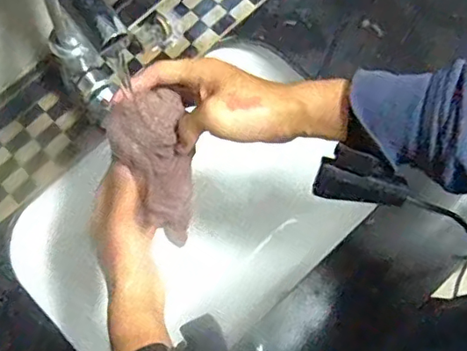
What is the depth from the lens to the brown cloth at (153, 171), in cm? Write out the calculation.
Opposite edges: (150, 89), (178, 247)
Actual size parallel to the image plane ≈ 15.9 cm
Size in pixels = √((178 − 150)² + (247 − 89)²) = 160 px
Focal length ≈ 550 px
Depth = focal length × actual size / size in pixels = 550 × 15.9 / 160 = 54.7 cm
